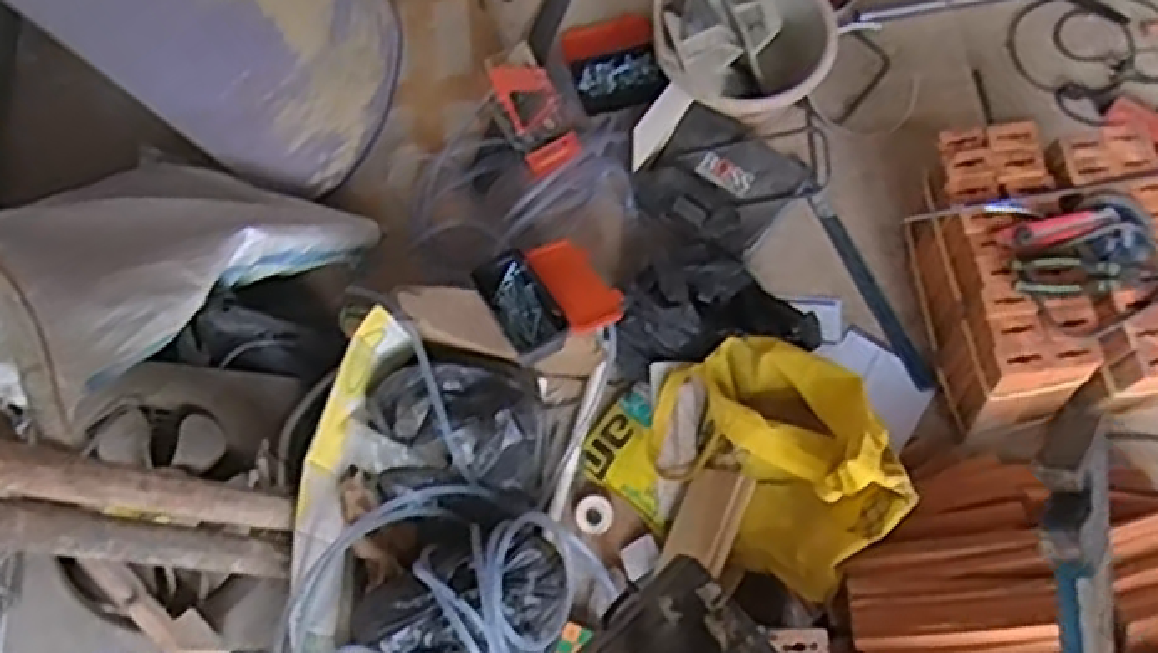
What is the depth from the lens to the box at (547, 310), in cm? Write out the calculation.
Opposite edges: (497, 322), (594, 267)
Actual size across the line of sight ≈ 14.6 cm
Apparent size = √((594 − 497)² + (322 − 267)²) = 112 px
Focal length ≈ 1000 px
Depth = focal length × actual size ÷ apparent size = 1000 × 14.6 ÷ 112 = 130.4 cm
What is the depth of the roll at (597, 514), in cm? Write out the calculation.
Opposite edges: (593, 494), (593, 535)
Actual size across the line of sight ≈ 5.7 cm
Apparent size = 535 − 494 = 41 px
Depth = focal length × actual size ÷ apparent size = 1000 × 5.7 ÷ 41 = 139.0 cm
